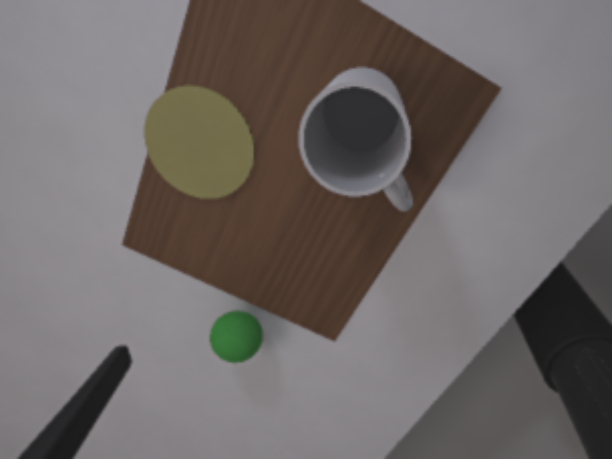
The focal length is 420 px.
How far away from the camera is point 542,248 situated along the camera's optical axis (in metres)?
0.389

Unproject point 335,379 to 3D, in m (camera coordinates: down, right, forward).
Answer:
(0.183, 0.037, 0.494)

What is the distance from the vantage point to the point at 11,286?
50.6cm

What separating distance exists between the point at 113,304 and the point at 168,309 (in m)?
0.062

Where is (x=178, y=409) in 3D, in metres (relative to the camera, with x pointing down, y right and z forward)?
(0.239, -0.165, 0.553)

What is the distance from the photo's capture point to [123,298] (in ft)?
1.607

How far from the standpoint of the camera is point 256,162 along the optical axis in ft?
1.308

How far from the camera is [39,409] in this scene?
590 mm

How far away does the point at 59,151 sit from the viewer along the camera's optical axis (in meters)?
0.429

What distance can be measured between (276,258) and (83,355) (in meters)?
0.290

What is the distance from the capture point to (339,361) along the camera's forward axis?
481 mm

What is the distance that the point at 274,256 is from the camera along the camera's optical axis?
43.5 cm
